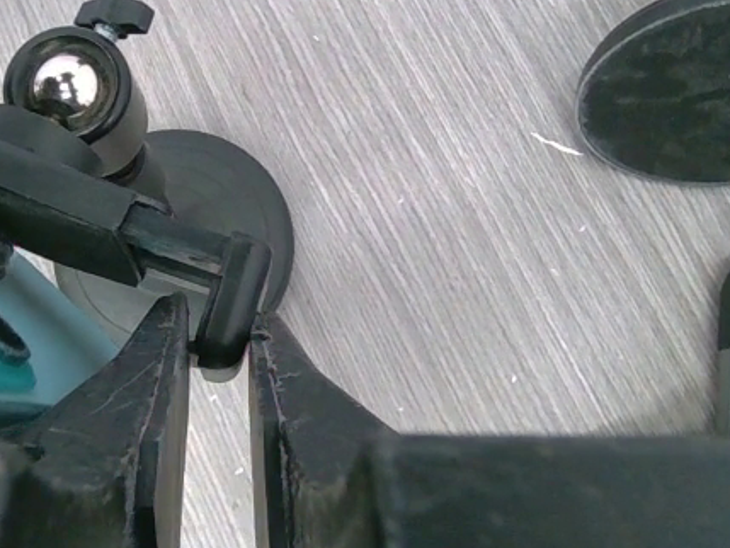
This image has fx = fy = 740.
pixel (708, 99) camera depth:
12.8 in
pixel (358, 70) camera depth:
14.5 in
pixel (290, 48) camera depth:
14.4 in
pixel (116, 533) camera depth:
2.1 in
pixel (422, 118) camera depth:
14.5 in
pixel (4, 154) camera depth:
4.9 in
